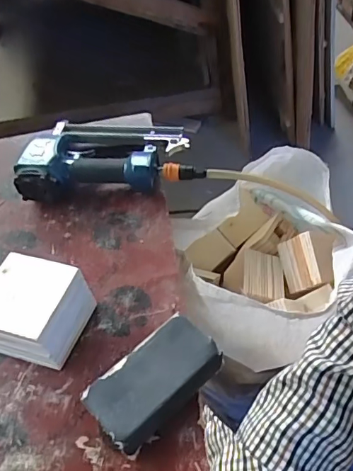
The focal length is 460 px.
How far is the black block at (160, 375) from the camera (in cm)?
49.0
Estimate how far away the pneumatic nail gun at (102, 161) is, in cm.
70.5
